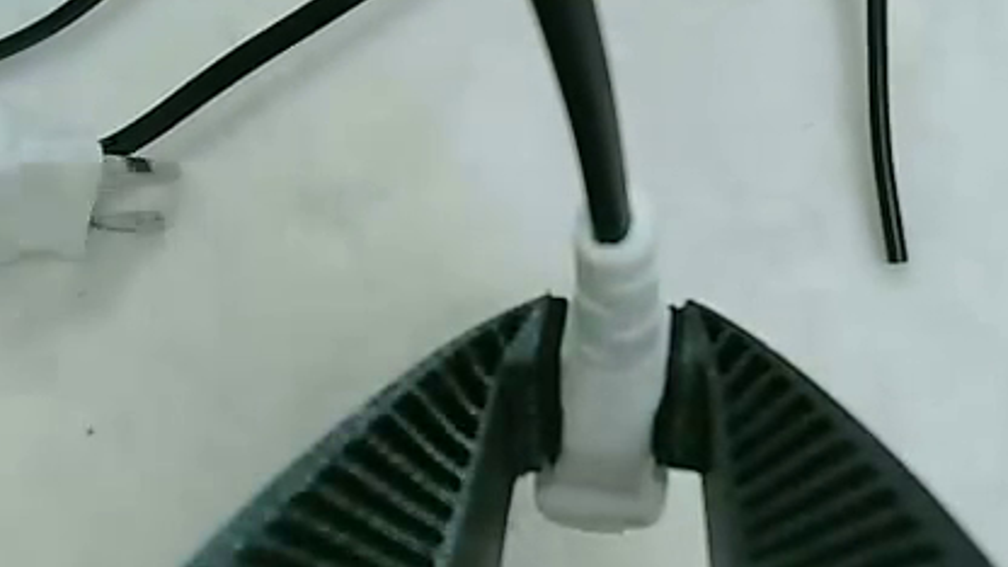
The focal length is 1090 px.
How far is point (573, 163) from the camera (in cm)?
19.6
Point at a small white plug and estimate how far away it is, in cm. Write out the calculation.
Pixel: (604, 432)
Edge pixels: (562, 354), (665, 369)
Apparent span = √((665 − 562)² + (369 − 354)²) = 104 px
Physical span ≈ 1.2 cm
Depth = focal length × physical span ÷ apparent span = 1090 × 1.2 ÷ 104 = 12.6 cm
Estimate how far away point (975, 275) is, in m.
0.175
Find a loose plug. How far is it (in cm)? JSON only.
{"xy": [18, 199], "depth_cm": 20.4}
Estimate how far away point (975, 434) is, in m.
0.169
